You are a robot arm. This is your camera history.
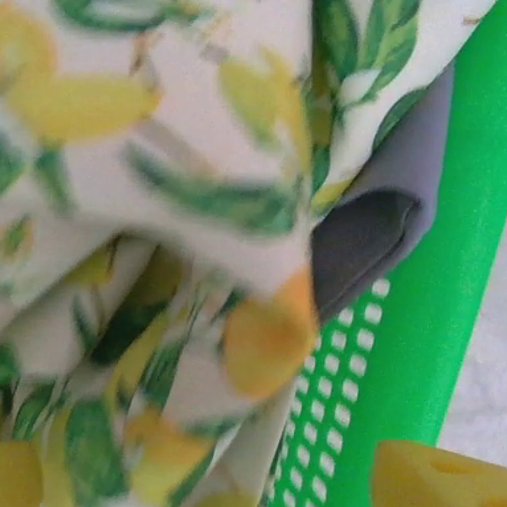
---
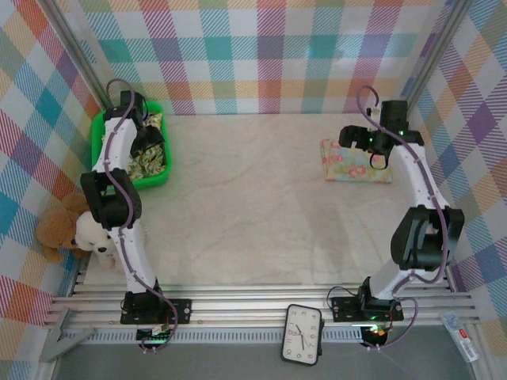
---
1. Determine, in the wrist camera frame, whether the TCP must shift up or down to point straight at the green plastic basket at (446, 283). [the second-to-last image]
up
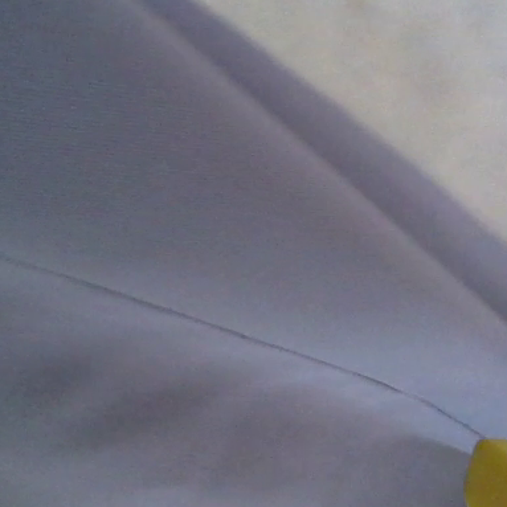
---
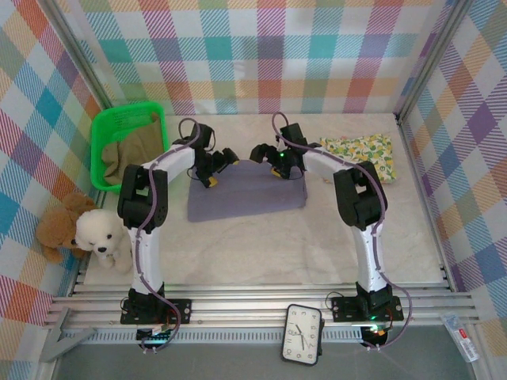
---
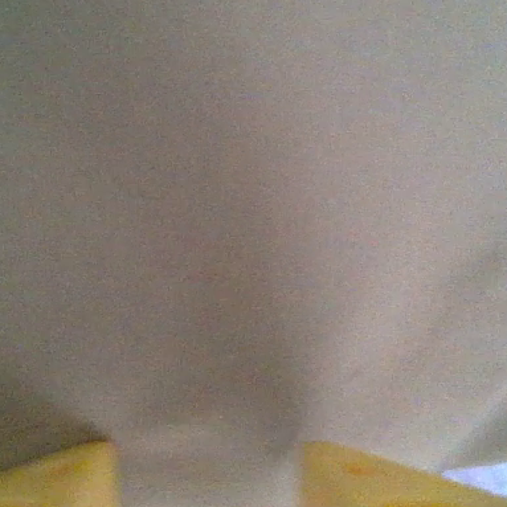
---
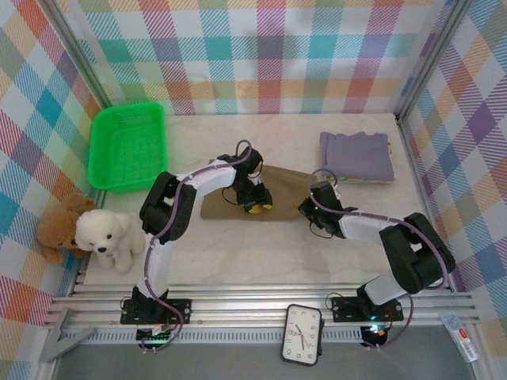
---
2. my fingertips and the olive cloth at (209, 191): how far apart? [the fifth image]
approx. 49 mm
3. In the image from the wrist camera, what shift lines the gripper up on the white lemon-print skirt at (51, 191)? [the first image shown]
left 22 mm / up 50 mm
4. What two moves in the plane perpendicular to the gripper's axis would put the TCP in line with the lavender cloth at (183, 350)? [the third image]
left 5 mm / up 8 mm
